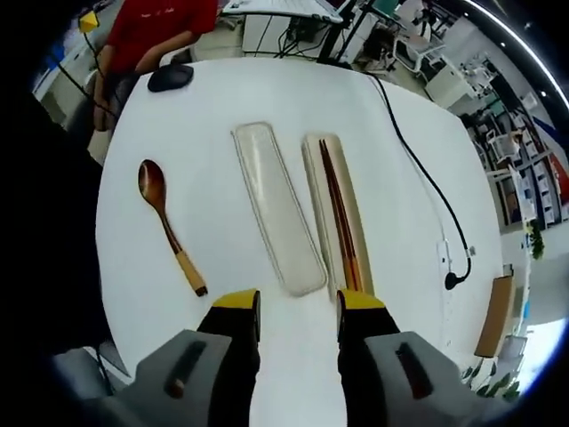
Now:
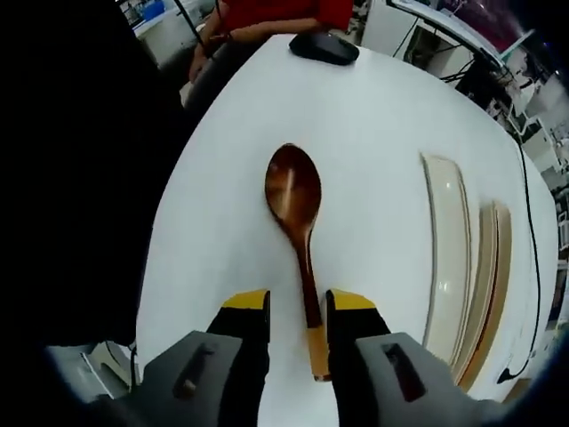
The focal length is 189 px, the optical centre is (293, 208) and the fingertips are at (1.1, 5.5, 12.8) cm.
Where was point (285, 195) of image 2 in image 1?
[146, 188]
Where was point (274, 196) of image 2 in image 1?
[142, 190]
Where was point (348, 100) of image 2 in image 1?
[182, 114]
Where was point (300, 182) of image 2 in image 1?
[156, 178]
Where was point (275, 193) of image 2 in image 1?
[142, 188]
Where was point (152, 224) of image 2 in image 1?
[96, 247]
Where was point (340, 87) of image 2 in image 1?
[180, 104]
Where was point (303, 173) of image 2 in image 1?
[154, 173]
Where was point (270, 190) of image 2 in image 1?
[141, 188]
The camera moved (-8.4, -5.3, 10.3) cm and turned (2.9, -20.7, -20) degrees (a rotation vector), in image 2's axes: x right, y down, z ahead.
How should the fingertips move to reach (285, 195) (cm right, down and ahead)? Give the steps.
Match in image 1: (146, 188)
Lens distortion: too large to triangulate
Estimated depth ~ 13.3 cm
Right of the camera = (x - centre x) * depth / focal length = (285 - 293) * 13.3 / 189 = -0.6 cm
Down from the camera = (y - centre y) * depth / focal length = (195 - 208) * 13.3 / 189 = -0.9 cm
From the fingertips = (right, down, depth) - fingertips = (-0.6, -0.9, 13.3) - (1.1, 5.5, 12.8) = (-1.7, -6.4, 0.5) cm
If I closed now, would that point be between the fingertips? no
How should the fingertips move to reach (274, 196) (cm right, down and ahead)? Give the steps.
Match in image 1: (142, 190)
Lens distortion: too large to triangulate
Estimated depth ~ 13.4 cm
Right of the camera = (x - centre x) * depth / focal length = (274 - 293) * 13.4 / 189 = -1.3 cm
Down from the camera = (y - centre y) * depth / focal length = (196 - 208) * 13.4 / 189 = -0.9 cm
From the fingertips = (right, down, depth) - fingertips = (-1.3, -0.9, 13.4) - (1.1, 5.5, 12.8) = (-2.4, -6.4, 0.6) cm
If I closed now, would that point be between the fingertips? no
